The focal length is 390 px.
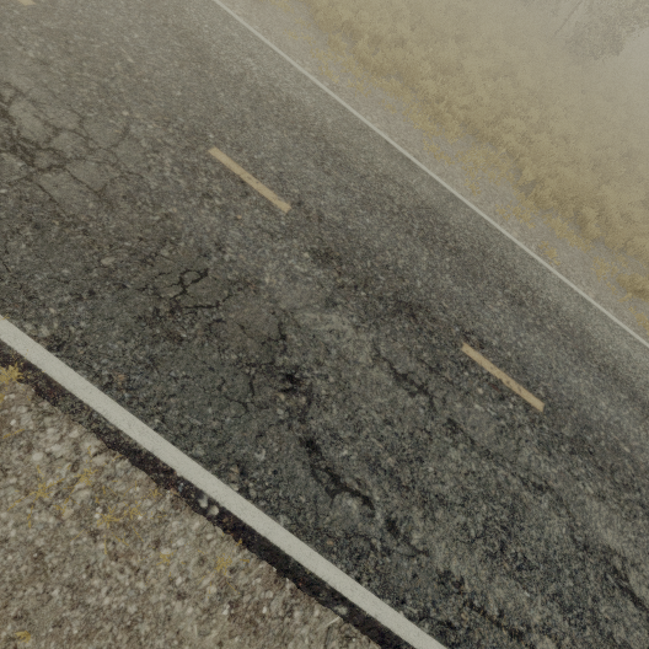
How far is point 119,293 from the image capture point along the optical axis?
4608 mm

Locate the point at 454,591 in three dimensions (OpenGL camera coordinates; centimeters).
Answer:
(148, -303, -459)

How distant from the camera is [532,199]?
31.2 feet

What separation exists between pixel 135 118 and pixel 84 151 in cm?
100

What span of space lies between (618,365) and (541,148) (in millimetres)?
6497

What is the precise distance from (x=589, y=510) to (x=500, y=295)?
3.58 m

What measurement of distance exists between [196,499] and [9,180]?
426 cm

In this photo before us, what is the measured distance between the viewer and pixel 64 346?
421 centimetres

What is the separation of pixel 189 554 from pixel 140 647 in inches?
28.6

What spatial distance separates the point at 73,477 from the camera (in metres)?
3.91

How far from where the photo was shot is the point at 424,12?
12.1 meters

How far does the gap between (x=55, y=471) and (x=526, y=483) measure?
5663 millimetres

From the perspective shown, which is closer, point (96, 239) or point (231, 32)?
point (96, 239)

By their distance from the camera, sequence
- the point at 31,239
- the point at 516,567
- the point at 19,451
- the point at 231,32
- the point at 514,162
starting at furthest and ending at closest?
the point at 514,162 > the point at 231,32 > the point at 516,567 > the point at 31,239 > the point at 19,451

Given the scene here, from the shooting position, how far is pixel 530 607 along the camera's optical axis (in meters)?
4.82

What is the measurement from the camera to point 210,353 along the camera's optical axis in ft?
15.4

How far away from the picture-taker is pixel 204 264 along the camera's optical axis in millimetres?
5130

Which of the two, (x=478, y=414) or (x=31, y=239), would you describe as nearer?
(x=31, y=239)

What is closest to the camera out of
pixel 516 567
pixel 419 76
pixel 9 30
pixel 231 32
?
pixel 516 567

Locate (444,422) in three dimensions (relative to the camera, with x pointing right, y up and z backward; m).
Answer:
(1.66, -1.33, -5.45)

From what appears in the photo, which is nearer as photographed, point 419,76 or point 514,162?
point 419,76

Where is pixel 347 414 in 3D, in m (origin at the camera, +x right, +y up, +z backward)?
(0.29, -1.12, -4.99)

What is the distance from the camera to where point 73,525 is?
377 cm
